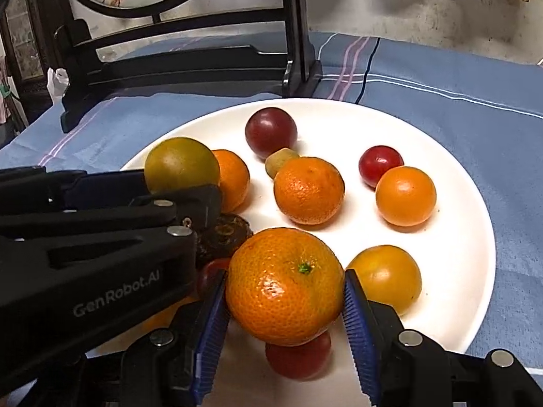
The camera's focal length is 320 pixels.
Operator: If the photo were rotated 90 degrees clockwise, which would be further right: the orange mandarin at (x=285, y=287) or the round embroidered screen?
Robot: the round embroidered screen
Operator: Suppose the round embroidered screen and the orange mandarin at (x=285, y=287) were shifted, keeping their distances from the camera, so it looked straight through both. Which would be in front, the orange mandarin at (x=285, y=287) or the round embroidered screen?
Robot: the orange mandarin
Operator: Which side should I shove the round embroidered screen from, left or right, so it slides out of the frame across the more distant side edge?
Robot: left
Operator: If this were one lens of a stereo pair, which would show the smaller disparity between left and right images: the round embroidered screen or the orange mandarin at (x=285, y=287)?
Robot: the round embroidered screen
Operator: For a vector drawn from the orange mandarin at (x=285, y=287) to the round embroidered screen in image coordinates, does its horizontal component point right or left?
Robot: left
